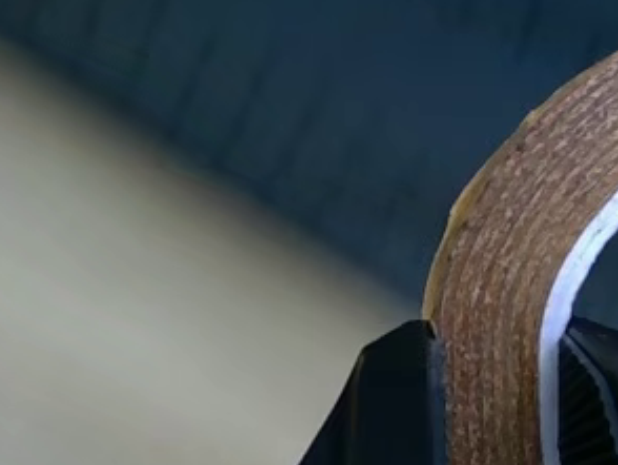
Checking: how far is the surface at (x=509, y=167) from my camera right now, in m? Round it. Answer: Maybe 0.10 meters.
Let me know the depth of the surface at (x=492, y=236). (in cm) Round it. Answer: The camera is 10 centimeters from the surface at (x=492, y=236).
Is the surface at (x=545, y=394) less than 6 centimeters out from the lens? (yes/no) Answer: no
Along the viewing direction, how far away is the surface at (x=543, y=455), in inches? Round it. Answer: 4 inches, roughly.
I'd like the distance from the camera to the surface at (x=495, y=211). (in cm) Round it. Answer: The depth is 10 centimeters.
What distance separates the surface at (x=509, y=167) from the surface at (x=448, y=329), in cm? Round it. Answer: Around 2 centimeters.
